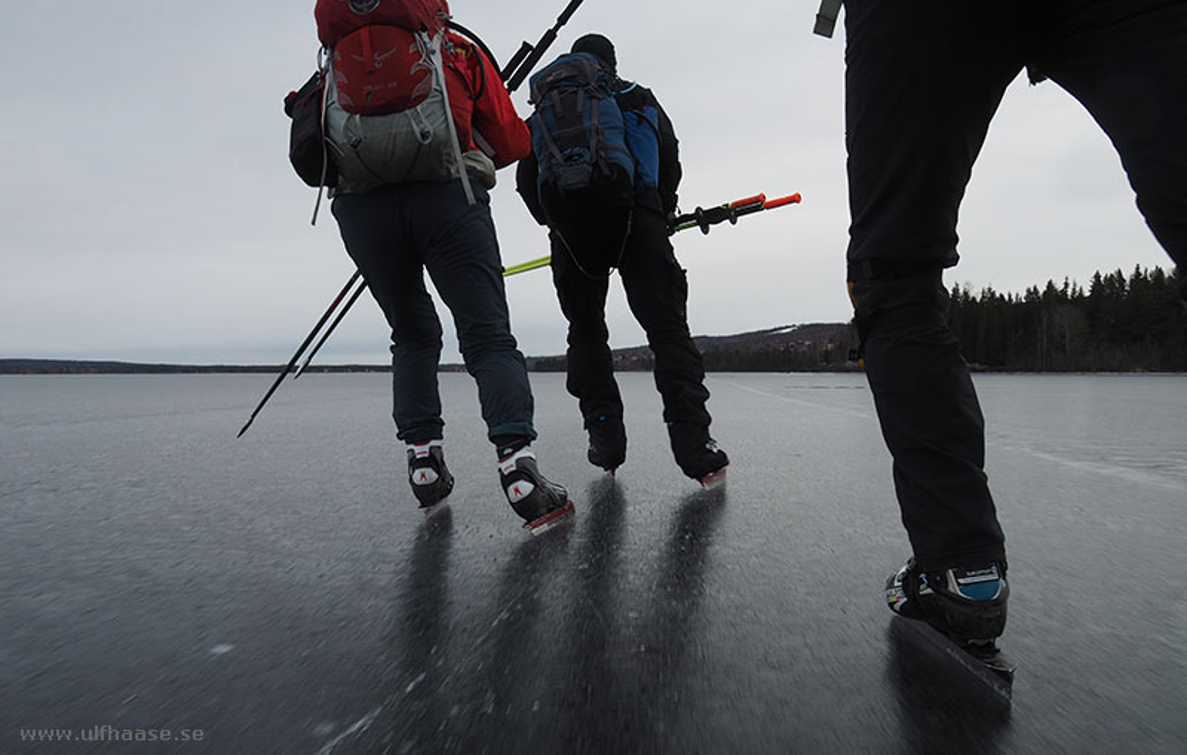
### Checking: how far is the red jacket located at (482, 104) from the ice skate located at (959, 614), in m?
Around 1.73 m.

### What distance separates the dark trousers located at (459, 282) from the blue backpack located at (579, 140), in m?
Around 0.66 m.

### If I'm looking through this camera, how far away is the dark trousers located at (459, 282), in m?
Around 2.07 m.

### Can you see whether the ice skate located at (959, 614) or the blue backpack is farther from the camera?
The blue backpack.

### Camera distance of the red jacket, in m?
Around 2.13 m.

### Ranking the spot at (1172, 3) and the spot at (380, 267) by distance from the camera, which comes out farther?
The spot at (380, 267).

